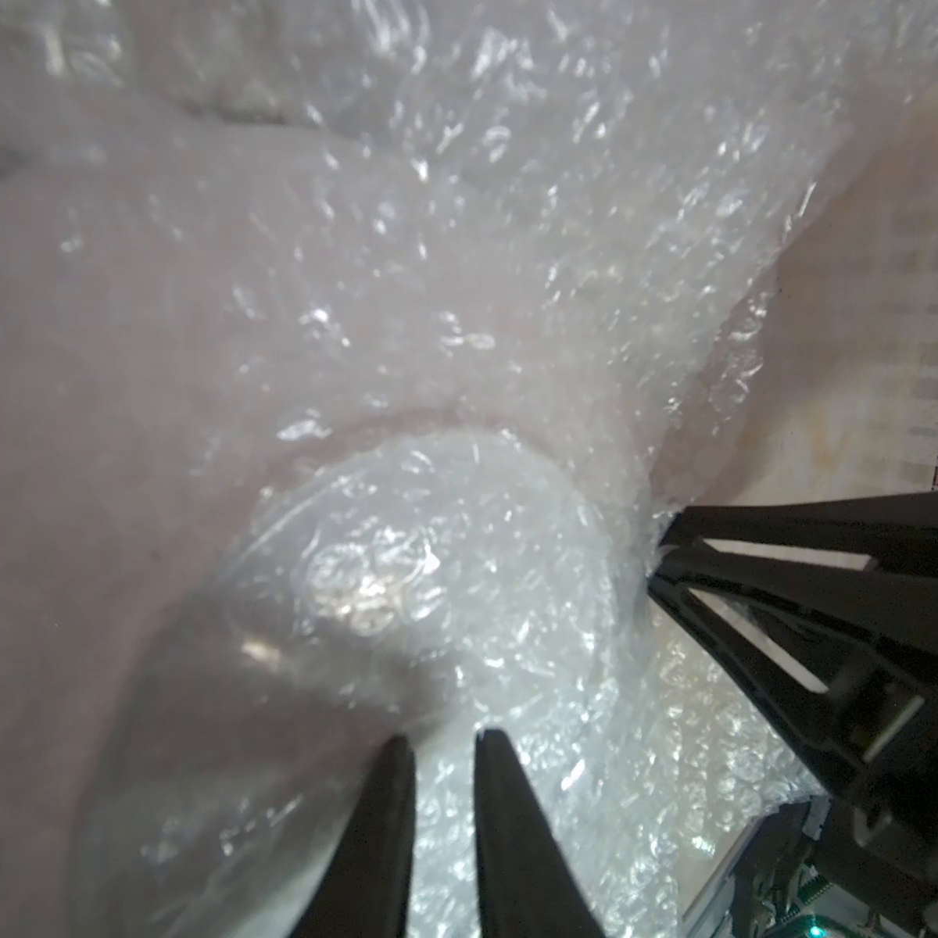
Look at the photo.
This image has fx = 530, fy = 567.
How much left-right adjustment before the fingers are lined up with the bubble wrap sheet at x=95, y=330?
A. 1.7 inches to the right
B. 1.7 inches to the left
B. 1.7 inches to the left

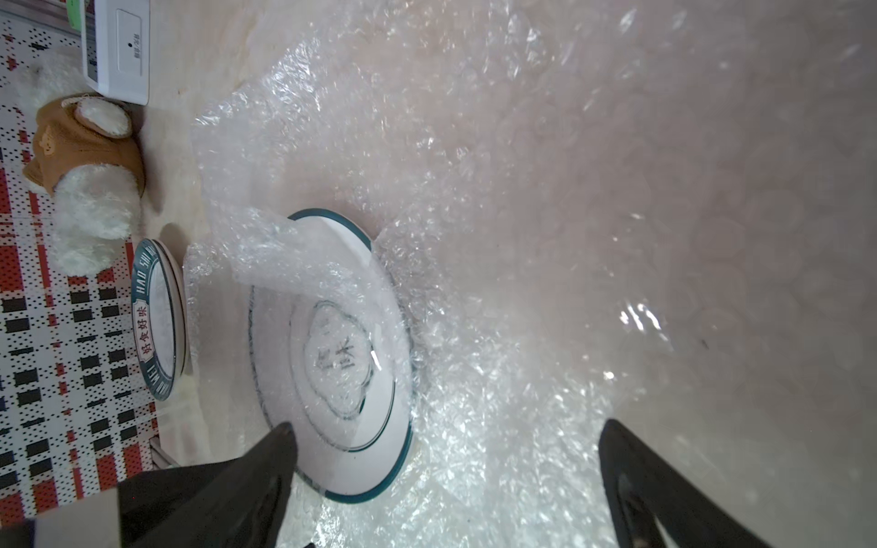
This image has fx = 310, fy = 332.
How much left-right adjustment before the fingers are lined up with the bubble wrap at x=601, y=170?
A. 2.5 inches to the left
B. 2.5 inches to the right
B. 2.5 inches to the right

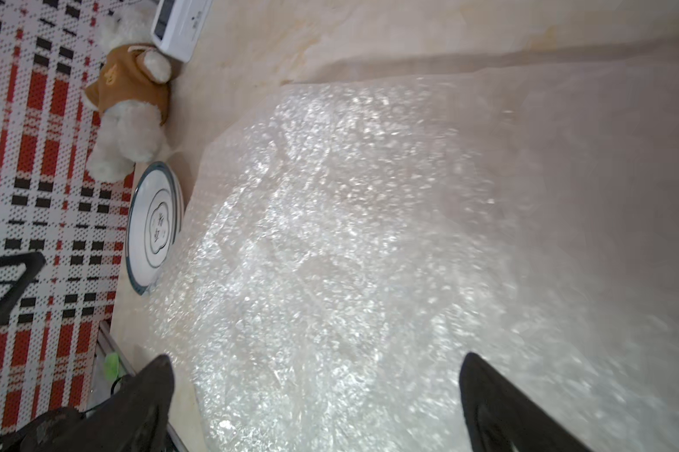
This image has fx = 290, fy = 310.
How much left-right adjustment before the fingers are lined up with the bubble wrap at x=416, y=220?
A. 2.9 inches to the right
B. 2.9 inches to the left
A. 2.9 inches to the right

